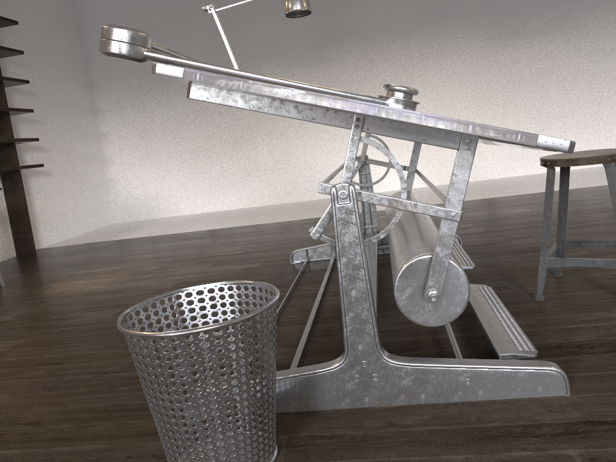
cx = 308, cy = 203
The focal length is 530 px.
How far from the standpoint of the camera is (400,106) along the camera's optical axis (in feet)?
4.45

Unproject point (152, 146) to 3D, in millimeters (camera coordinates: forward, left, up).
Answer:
(6622, 1933, 705)

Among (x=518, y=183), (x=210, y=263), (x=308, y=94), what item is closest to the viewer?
(x=308, y=94)

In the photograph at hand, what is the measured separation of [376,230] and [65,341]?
169 centimetres

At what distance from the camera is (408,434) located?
1227mm

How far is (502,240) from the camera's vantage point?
3022 millimetres

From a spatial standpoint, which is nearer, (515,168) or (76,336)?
(76,336)

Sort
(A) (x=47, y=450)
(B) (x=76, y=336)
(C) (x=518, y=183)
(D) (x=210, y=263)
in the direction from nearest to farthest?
(A) (x=47, y=450)
(B) (x=76, y=336)
(D) (x=210, y=263)
(C) (x=518, y=183)

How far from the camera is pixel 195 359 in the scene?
1028 mm

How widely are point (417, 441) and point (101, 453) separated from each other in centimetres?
77

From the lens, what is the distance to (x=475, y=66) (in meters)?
6.00

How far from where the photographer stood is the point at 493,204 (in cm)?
429

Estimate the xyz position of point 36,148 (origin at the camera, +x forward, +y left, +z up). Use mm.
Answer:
(5461, 2784, 563)

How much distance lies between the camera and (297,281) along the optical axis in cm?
272

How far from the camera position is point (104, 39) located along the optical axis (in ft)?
4.09

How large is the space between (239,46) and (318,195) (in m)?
2.00

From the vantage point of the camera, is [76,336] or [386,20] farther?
[386,20]

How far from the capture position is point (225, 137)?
6.49 m

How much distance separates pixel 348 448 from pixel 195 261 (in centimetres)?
254

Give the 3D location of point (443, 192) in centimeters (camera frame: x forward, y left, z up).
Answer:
(555, -141, 11)

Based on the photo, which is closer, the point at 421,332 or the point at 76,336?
the point at 421,332

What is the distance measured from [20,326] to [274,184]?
412 cm

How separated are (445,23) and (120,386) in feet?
17.9
